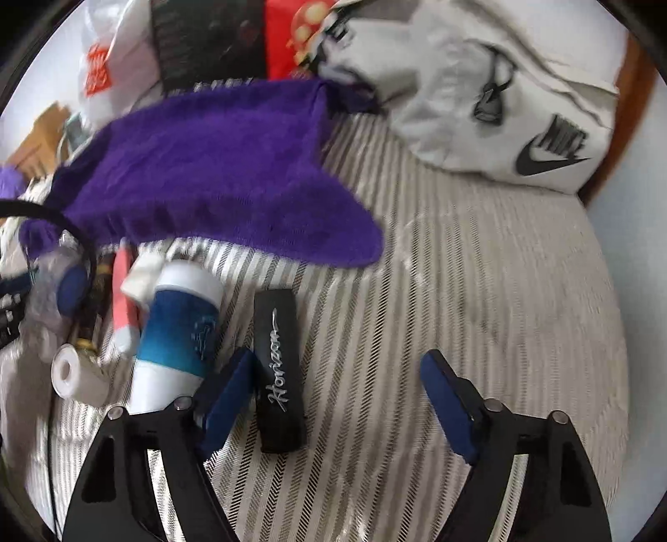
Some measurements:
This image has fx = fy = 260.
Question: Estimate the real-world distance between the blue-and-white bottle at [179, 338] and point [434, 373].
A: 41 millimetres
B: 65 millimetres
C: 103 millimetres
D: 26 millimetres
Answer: C

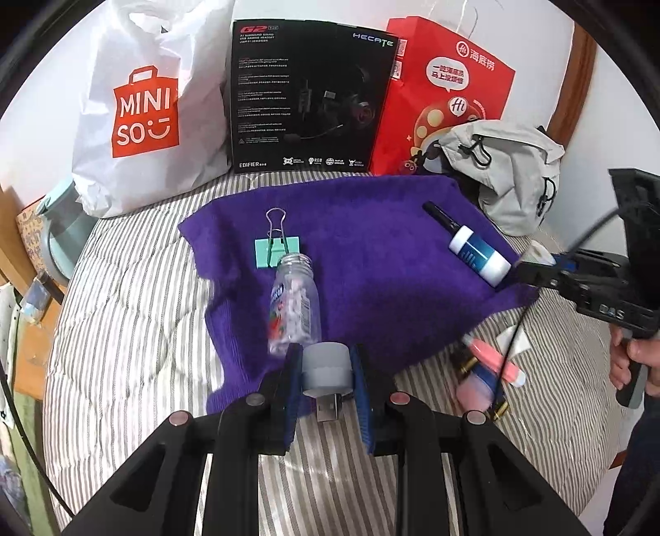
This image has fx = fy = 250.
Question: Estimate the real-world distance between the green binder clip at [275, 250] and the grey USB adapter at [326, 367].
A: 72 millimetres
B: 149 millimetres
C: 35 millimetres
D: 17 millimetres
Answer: B

